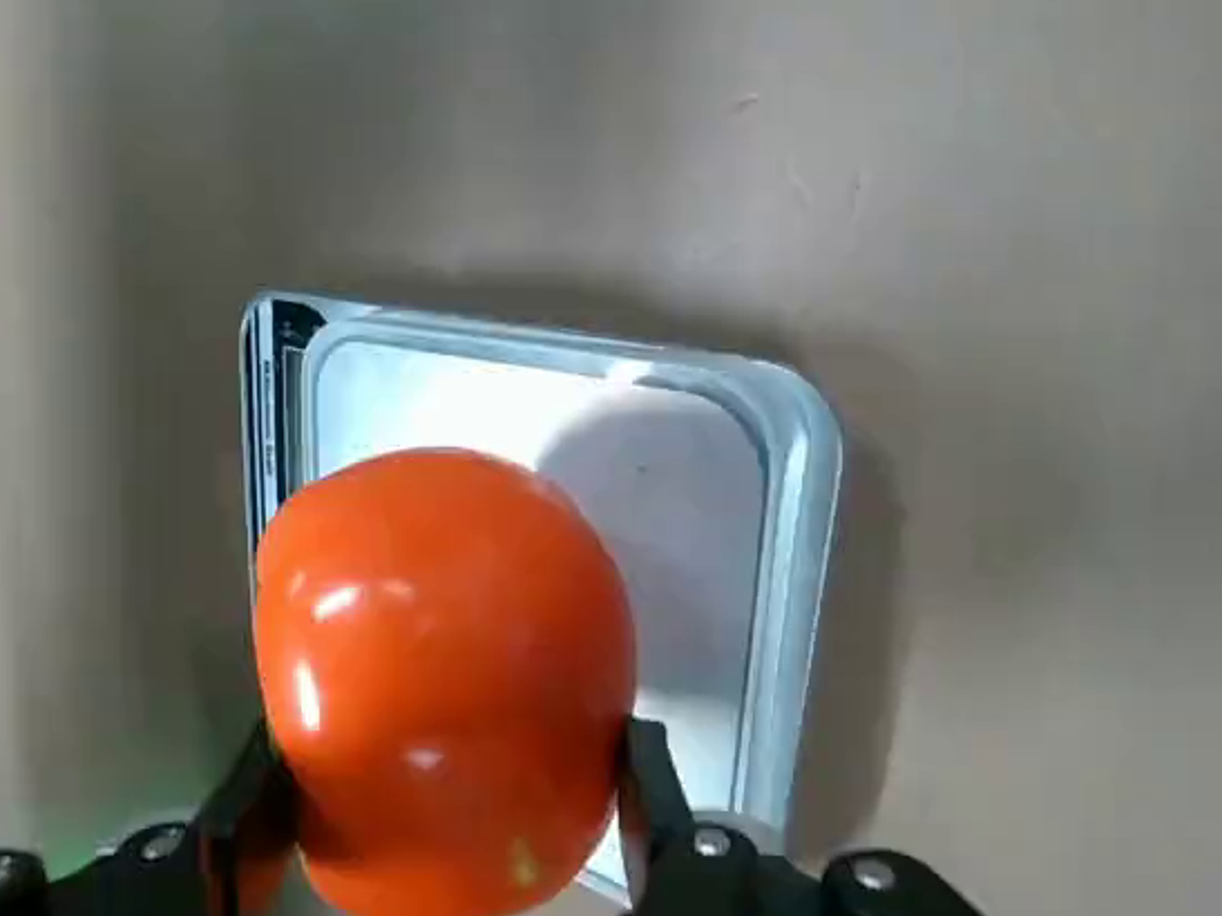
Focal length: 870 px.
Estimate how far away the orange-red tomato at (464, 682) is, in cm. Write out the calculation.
Actual size ≈ 6.1 cm
Opposite edges: (271, 721), (632, 649)
Apparent size = √((632 − 271)² + (721 − 649)²) = 368 px
Distance = focal length × actual size / apparent size = 870 × 6.1 / 368 = 14.4 cm
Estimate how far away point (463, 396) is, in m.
0.22
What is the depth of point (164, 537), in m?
0.38
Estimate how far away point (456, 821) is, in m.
0.13
